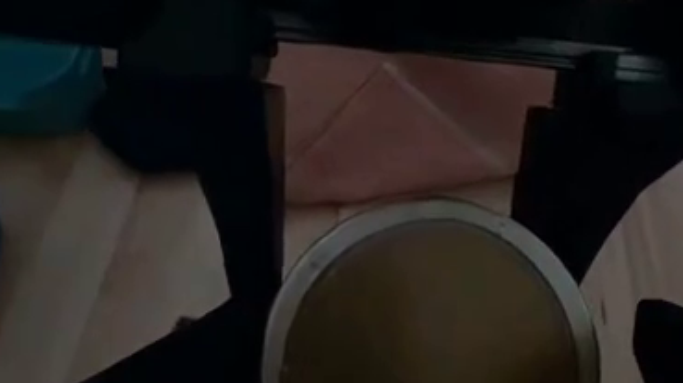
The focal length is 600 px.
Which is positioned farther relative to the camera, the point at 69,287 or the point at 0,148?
the point at 0,148

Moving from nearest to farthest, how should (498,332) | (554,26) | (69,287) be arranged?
1. (498,332)
2. (554,26)
3. (69,287)

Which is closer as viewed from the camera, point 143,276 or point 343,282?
point 343,282

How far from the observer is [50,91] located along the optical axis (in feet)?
1.379

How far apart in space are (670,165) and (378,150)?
29.5cm

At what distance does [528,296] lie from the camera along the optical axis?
0.102m

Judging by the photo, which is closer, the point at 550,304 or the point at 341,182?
the point at 550,304

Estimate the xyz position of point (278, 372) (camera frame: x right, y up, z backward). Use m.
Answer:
(-0.010, -0.030, -0.099)

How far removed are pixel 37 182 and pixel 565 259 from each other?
0.383 metres

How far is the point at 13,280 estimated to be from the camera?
0.383m

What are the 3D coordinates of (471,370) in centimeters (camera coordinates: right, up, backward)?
(2.2, -3.0, -9.9)

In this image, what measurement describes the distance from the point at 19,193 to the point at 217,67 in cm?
35.9

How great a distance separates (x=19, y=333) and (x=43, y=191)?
100mm

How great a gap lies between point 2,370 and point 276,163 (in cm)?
29.8

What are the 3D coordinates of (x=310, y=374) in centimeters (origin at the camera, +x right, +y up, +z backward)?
(-0.5, -3.0, -9.8)

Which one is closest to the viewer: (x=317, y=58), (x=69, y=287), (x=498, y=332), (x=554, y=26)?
(x=498, y=332)

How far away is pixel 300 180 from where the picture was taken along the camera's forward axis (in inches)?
16.03

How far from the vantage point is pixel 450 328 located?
0.330ft

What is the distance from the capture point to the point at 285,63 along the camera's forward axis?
1.391ft

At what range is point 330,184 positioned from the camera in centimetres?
41.1

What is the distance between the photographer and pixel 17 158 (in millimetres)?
432

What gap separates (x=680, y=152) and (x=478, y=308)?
0.193 feet

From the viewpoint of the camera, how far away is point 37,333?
0.364m
